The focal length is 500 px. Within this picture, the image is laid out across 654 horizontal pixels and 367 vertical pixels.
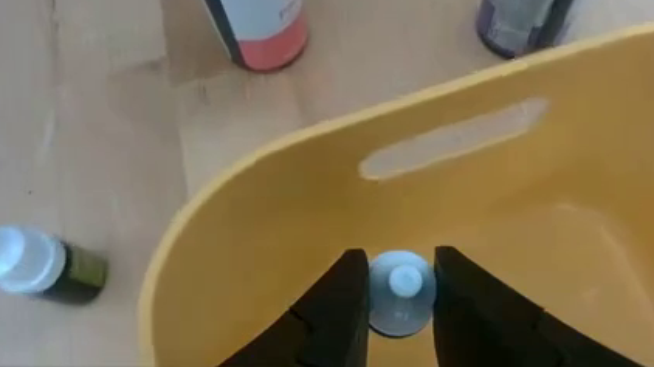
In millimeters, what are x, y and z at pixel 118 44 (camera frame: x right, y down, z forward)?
(-88, -59, 217)

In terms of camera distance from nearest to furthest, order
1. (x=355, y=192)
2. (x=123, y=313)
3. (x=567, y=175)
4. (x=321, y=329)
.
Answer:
(x=321, y=329)
(x=355, y=192)
(x=567, y=175)
(x=123, y=313)

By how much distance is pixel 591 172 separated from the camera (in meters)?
0.147

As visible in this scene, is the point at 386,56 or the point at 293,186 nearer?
the point at 293,186

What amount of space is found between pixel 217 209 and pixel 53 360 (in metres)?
0.111

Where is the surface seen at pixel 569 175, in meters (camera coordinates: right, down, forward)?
(0.075, -0.002, 0.151)

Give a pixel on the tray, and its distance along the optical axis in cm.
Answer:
(557, 101), 11.9 cm

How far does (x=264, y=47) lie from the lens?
18.6 cm

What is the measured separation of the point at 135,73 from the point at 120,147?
0.110 feet

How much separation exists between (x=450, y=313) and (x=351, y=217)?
5.7 centimetres

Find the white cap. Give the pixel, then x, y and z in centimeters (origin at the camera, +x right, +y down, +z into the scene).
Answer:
[399,271], at (1.4, 1.7, 9.6)

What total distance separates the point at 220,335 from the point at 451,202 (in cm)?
7.4

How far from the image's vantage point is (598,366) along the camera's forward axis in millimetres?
57

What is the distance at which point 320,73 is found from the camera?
7.94 inches

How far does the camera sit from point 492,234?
0.162m

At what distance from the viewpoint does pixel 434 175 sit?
0.134 meters

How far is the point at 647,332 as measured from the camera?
0.148 metres

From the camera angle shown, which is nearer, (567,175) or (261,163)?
(261,163)

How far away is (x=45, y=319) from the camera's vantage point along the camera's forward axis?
17.8 centimetres
